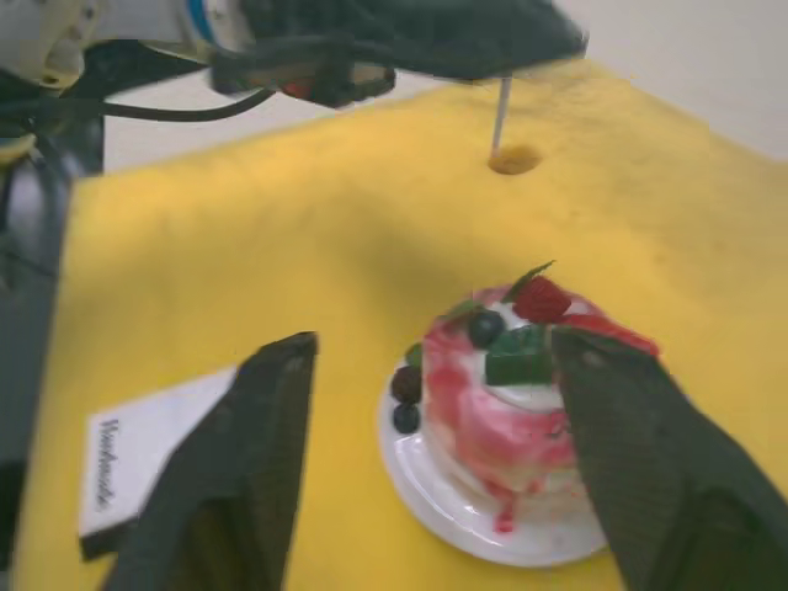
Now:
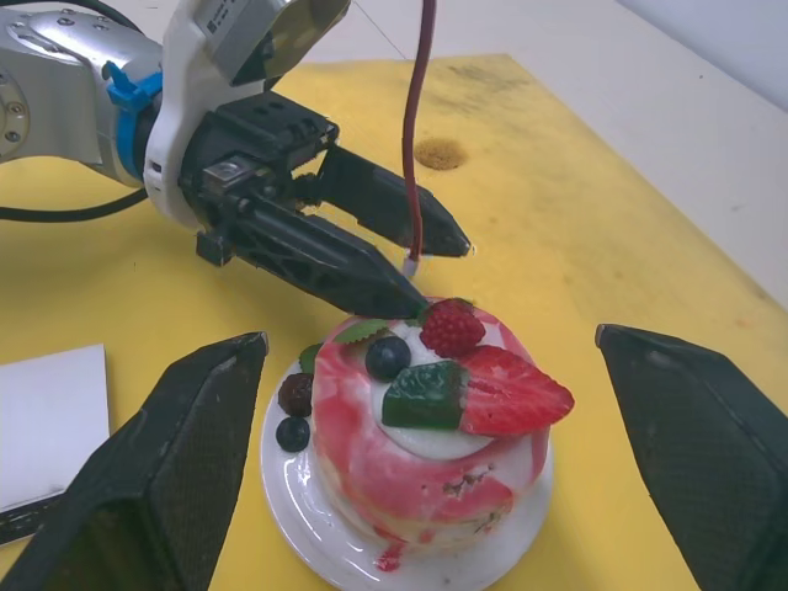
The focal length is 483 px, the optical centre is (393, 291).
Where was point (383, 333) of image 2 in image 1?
[480, 308]
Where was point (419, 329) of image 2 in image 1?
[511, 303]
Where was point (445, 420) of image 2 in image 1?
[539, 374]
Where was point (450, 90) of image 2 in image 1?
[518, 98]
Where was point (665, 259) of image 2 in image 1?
[767, 225]
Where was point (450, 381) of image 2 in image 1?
[541, 338]
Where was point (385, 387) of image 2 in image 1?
[486, 351]
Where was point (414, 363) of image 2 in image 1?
[509, 329]
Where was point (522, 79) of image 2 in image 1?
[590, 75]
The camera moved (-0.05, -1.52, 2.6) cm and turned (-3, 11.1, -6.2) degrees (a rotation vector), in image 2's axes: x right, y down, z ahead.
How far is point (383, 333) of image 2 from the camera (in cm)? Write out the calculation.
In image 1: (480, 308)
Lens distortion: small
Corrected for the turn = (480, 308) rotated by (3, -11.1, 6.2) degrees = (385, 287)
Shift in y = 287 - 333 = -46 px
Pixels from centre = 287 - 291 = -4 px
Depth = (focal length * move down - pixels from centre * move ahead) / shift = (483 * (-1.52) - (-4) * 2.6) / (-46) = (-734.16 - (-10.4)) / (-46) = -723.76 / (-46) = 15.7 cm
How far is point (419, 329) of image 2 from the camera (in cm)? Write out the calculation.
In image 1: (511, 303)
Lens distortion: small
Corrected for the turn = (511, 303) rotated by (3, -11.1, 6.2) degrees = (415, 285)
Shift in y = 285 - 329 = -44 px
Pixels from centre = 285 - 291 = -6 px
Depth = (focal length * move down - pixels from centre * move ahead) / shift = (483 * (-1.52) - (-6) * 2.6) / (-44) = (-734.16 - (-15.6)) / (-44) = -718.56 / (-44) = 16.3 cm
